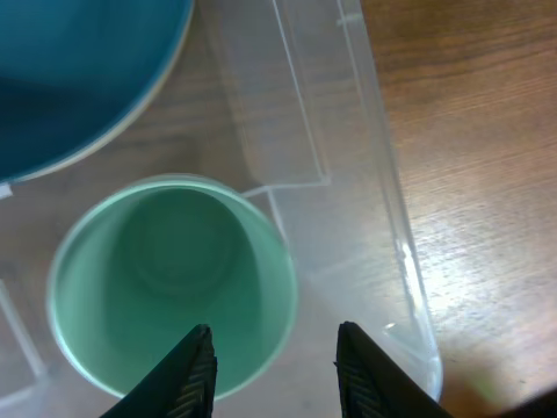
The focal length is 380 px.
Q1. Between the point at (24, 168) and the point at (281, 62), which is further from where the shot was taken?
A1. the point at (281, 62)

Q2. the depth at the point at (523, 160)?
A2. 309 millimeters

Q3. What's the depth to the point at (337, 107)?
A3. 261 millimeters

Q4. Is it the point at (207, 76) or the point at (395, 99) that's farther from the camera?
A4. the point at (395, 99)

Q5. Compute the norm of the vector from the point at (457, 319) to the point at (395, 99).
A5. 190 millimeters

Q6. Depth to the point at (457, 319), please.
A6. 314 millimeters

